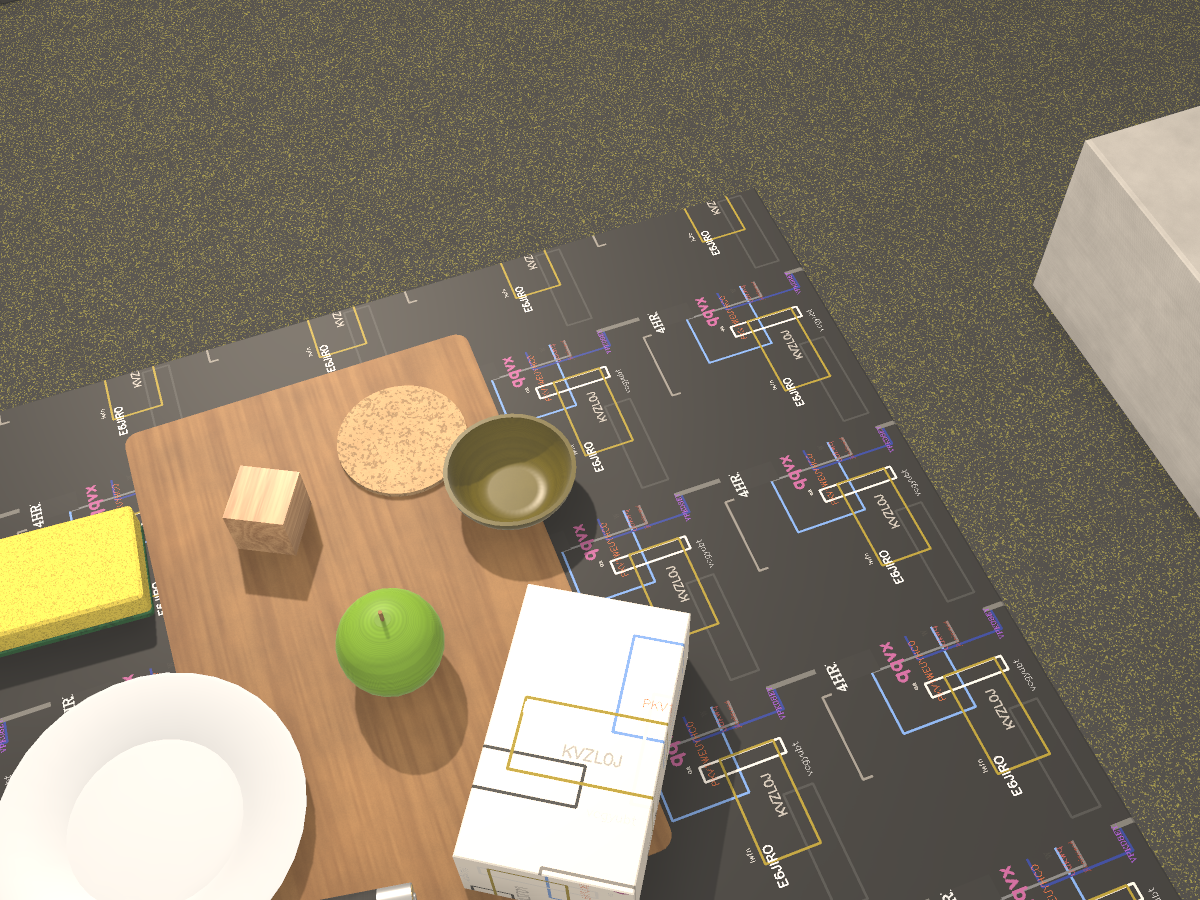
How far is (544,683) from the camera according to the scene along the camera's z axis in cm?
81.0

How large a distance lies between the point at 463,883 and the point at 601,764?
4.28 inches

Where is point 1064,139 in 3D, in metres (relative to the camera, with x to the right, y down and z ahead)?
(0.665, -0.444, 1.980)

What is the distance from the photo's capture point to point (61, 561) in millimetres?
904

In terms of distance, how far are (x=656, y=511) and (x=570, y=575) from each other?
0.076 meters

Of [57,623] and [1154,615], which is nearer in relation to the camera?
[57,623]

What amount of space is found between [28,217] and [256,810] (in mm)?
1381

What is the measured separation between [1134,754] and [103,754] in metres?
1.084

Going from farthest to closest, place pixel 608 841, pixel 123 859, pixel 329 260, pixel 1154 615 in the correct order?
pixel 329 260 > pixel 1154 615 > pixel 123 859 > pixel 608 841

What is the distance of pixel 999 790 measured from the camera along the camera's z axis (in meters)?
0.832

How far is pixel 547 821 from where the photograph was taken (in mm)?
765

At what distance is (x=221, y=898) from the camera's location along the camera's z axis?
798mm

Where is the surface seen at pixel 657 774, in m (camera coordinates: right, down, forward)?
(0.032, 0.183, 0.779)

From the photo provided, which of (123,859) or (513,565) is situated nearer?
(123,859)

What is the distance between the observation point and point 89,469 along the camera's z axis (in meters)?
0.977

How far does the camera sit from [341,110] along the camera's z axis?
205.1 centimetres

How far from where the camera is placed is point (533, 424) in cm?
95.5
